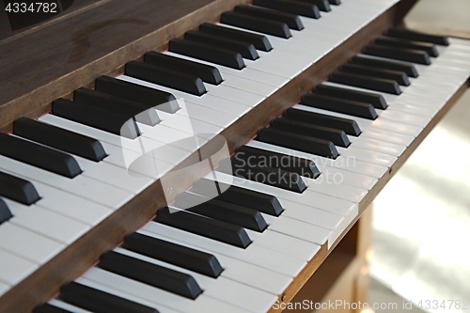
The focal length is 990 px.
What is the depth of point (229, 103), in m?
0.906
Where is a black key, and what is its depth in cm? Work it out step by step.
Location: (150, 273)
Opposite edges: (101, 258), (201, 291)
Apparent span = √((201 - 101)² + (291 - 258)²) = 105 px
Actual span ≈ 8.3 cm
Distance = focal length × actual span / apparent span = 990 × 8.3 / 105 = 78.3 cm
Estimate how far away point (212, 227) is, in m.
0.820
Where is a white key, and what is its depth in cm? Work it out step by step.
Location: (235, 252)
Opposite edges: (145, 226), (301, 269)
Apparent span = √((301 - 145)² + (269 - 226)²) = 162 px
Actual span ≈ 13.0 cm
Distance = focal length × actual span / apparent span = 990 × 13.0 / 162 = 79.4 cm
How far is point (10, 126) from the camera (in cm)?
83.1
